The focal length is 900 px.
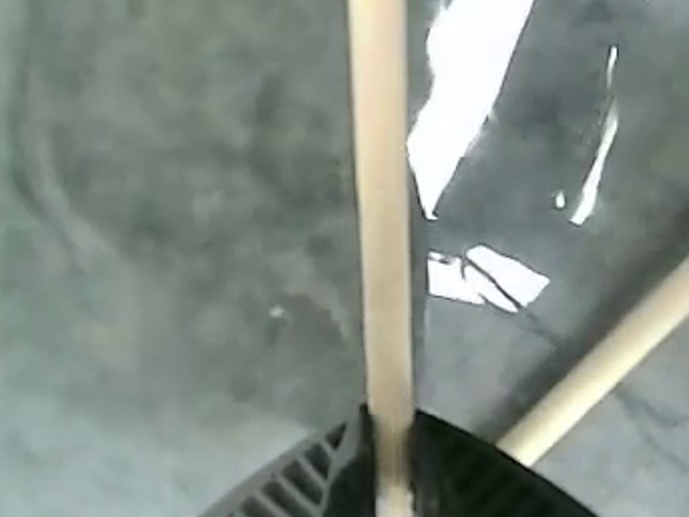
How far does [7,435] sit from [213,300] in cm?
3.2

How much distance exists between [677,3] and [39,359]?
0.09 m

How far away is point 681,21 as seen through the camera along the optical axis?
0.10 m

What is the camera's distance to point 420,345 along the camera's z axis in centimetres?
12.2

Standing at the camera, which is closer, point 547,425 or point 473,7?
point 473,7

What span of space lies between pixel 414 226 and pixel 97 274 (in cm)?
3.8

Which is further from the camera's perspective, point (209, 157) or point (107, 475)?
point (107, 475)

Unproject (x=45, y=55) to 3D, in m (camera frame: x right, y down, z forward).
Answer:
(-0.030, -0.021, 0.099)

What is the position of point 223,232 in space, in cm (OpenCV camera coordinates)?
(-1.4, -0.3, 11.1)

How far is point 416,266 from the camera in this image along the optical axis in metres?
0.12

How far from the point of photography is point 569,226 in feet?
0.38

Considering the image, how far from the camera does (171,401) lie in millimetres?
122

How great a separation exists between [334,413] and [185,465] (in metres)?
0.02

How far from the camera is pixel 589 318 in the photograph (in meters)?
0.12

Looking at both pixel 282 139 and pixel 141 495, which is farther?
pixel 141 495

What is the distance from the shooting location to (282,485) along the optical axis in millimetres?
107

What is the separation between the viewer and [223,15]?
9.9 centimetres

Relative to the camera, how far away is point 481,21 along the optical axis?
0.10 metres

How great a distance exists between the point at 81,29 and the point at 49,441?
5.4 cm

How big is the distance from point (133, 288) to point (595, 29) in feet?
0.21

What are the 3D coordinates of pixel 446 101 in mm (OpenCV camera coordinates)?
(12, -18, 107)
